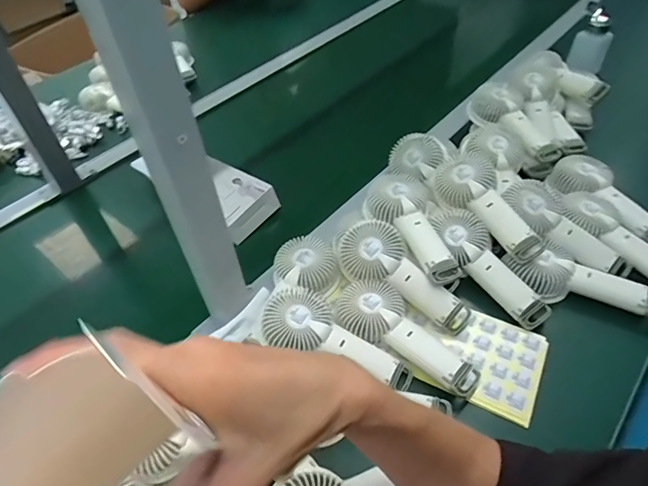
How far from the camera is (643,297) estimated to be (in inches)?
20.91

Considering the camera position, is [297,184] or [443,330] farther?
[297,184]

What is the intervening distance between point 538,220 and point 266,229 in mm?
388

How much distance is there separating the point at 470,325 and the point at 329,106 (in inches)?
54.45

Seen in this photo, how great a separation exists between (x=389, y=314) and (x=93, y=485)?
0.389 m

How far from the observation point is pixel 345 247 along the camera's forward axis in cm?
57.6

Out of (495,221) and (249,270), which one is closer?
(495,221)

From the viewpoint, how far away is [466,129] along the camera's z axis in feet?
2.631

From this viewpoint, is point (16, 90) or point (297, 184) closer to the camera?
point (16, 90)

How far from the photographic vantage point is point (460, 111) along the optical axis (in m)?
0.834

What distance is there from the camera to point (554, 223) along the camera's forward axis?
0.588 m

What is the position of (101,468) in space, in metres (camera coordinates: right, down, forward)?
(-0.089, 0.090, 0.180)

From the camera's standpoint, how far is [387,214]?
1.979 feet

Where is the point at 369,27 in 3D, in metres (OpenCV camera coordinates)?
(0.161, -0.759, 1.591)

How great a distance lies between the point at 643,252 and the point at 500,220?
18.7cm

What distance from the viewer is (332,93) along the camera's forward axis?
5.661 ft

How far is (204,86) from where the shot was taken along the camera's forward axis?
5.041 feet

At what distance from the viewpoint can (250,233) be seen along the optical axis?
669 millimetres

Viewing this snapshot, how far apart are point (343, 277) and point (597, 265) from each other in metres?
0.327

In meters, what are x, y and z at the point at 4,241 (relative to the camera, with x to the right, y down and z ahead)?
(-1.070, -0.004, 1.515)

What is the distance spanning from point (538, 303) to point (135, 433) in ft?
1.592

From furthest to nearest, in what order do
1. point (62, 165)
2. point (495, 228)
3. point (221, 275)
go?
point (62, 165), point (495, 228), point (221, 275)

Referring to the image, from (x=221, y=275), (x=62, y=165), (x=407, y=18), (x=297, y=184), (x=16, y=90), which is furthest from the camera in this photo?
(x=297, y=184)
